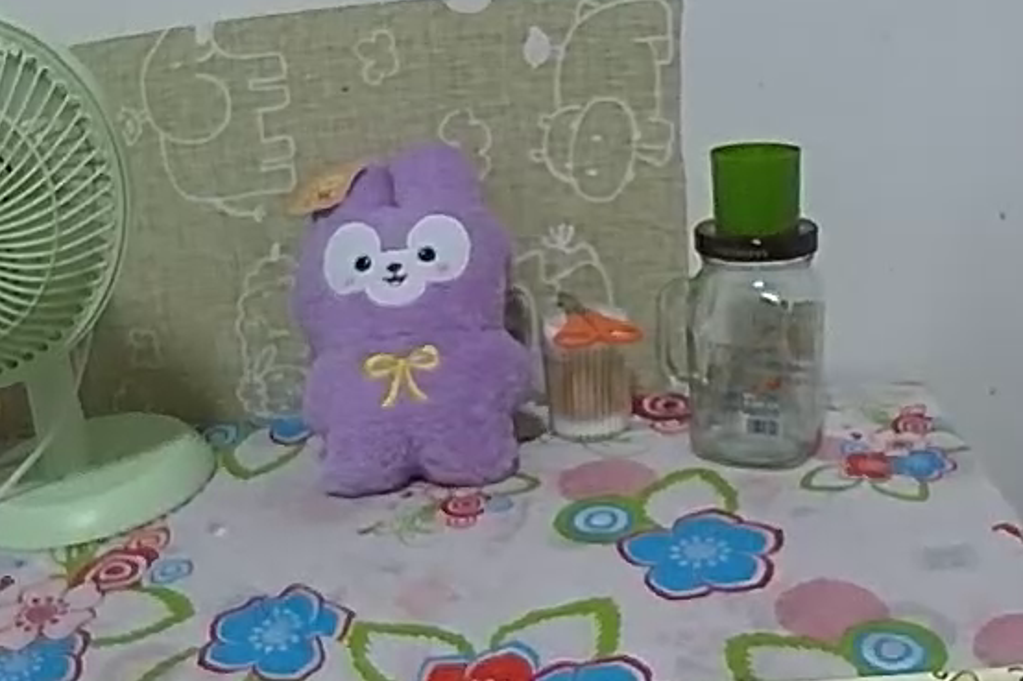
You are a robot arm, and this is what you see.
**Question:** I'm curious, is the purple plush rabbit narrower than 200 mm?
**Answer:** Yep.

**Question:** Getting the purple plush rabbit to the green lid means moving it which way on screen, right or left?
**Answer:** Right.

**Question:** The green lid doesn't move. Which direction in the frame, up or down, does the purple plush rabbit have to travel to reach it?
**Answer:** Up.

